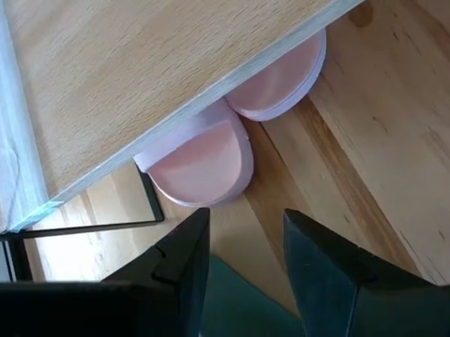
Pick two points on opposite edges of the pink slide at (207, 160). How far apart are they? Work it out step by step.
Actual size ≈ 9.0 cm
Opposite edges: (161, 192), (246, 134)
Size in the image = √((246 − 161)² + (192 − 134)²) = 103 px
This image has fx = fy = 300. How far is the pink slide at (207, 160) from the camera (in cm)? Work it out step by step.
Depth = focal length × actual size / size in the image = 300 × 9.0 / 103 = 26.2 cm
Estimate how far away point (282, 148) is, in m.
0.26
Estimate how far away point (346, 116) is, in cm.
23.7
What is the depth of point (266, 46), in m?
0.12
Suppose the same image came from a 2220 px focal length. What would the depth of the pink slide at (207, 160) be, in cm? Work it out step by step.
Depth = focal length × actual size / size in the image = 2220 × 9.0 / 103 = 194.0 cm
